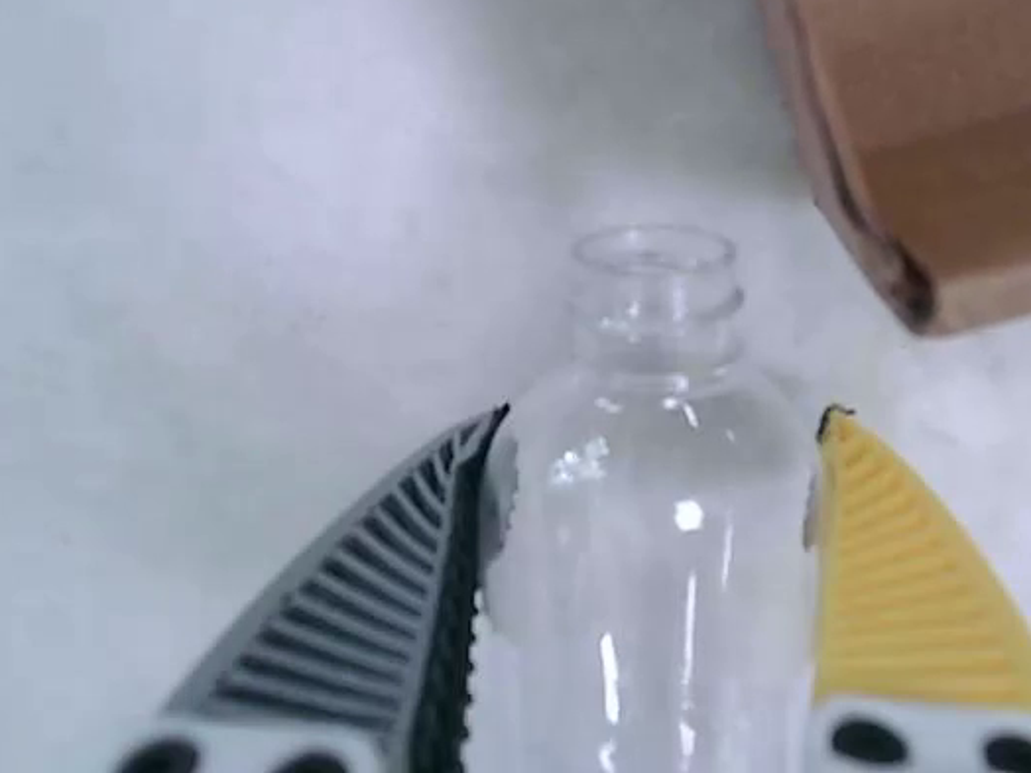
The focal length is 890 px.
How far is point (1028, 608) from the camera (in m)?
0.132
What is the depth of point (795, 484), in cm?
12.7
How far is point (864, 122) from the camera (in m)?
0.113
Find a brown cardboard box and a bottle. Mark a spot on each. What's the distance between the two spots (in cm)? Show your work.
Brown cardboard box: pixel (1000, 6), depth ≈ 10.8 cm
Bottle: pixel (652, 575), depth ≈ 12.1 cm
Difference in the image plane ≈ 8.4 cm
Depth difference = 12.1 - 10.8 = 1.3 cm
Total distance = √(difference in the image plane² + depth difference²) = √(8.4² + 1.3²) = 8.5 cm
